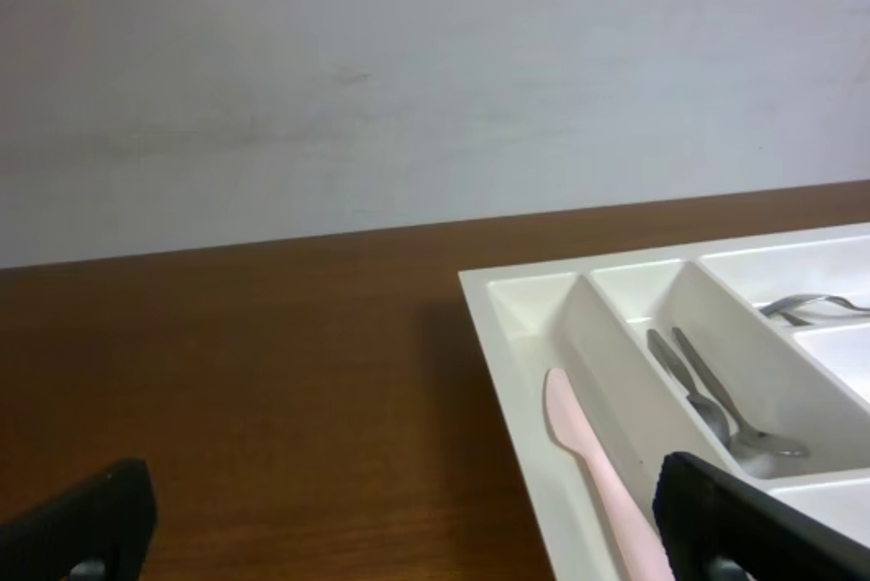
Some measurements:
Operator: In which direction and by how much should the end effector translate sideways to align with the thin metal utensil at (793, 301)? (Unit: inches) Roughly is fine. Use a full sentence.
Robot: Measured sideways from the fingers, the position of the thin metal utensil at (793, 301) is 11 inches to the right.
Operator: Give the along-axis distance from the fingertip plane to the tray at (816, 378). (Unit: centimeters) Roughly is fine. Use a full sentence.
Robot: Projected onto the approach axis, the distance from the fingertips to the tray at (816, 378) comes to 17 centimeters.
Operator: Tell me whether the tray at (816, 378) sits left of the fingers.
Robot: Nope
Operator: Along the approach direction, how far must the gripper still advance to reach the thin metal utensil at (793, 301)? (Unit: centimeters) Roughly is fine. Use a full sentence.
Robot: Along the tool axis, the thin metal utensil at (793, 301) sits beyond the tool tip by 28 centimeters.
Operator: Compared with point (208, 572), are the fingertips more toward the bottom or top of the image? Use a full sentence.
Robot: The fingertips are closer to the top edge than point (208, 572).
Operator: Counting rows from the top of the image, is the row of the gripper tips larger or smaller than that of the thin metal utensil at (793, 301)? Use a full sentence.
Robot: The row number is larger for the gripper tips.
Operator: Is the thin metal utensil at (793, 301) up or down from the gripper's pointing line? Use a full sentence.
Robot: For pointing at the thin metal utensil at (793, 301), the required vertical shift in the gripper frame is down.
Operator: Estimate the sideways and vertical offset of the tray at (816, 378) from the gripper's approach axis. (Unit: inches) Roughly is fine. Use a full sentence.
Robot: In gripper coordinates, pointing the fingers straight at the tray at (816, 378) calls for a shift of 9 inches to the right and 4 inches down.
